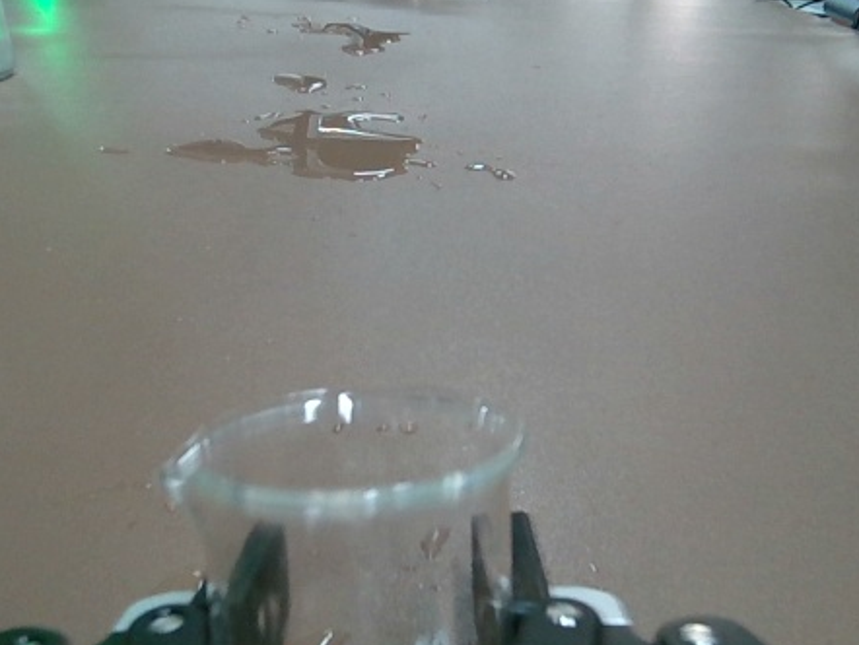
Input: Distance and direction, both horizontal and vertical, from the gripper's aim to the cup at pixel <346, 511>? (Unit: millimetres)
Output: 5 millimetres to the left and 23 millimetres up in the end effector's frame.
